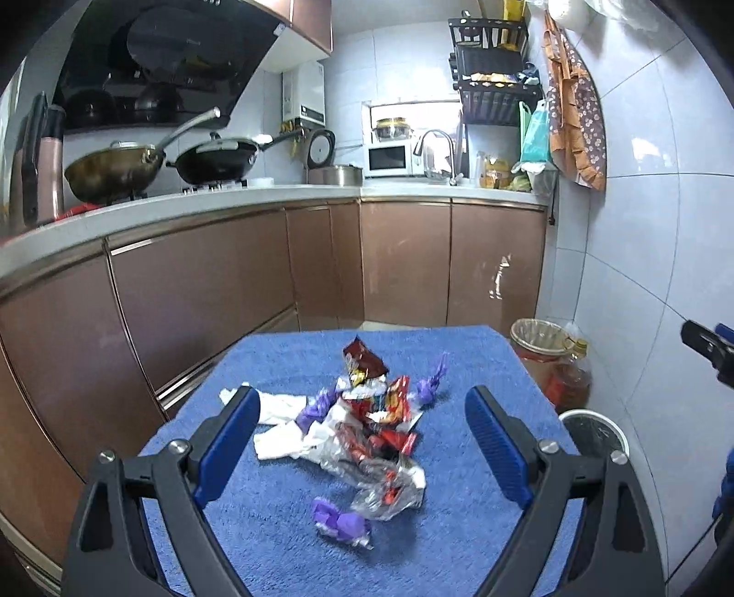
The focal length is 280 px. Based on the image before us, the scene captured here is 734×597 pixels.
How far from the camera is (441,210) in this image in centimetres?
120.4

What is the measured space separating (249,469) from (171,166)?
1074mm

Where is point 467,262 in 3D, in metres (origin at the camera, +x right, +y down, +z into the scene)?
(0.490, -0.218, 1.248)

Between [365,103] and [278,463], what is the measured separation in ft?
6.91

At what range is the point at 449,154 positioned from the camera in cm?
152.2

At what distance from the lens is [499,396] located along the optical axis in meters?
0.39

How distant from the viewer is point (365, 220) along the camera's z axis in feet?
4.44

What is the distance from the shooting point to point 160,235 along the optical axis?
443 mm

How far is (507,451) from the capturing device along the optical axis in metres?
0.07

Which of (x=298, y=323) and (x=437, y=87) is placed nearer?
(x=298, y=323)

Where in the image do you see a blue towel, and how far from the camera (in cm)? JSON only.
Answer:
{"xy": [482, 358], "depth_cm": 49.2}

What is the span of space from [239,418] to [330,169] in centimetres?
151.7

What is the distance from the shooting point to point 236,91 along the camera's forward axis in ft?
2.92

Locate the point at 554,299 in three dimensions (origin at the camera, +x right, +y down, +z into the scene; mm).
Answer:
(808, -40, 989)

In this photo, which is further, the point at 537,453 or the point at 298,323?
the point at 298,323

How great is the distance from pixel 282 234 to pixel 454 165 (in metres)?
1.28

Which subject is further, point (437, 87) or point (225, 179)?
point (437, 87)

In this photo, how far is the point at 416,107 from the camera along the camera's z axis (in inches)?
61.00
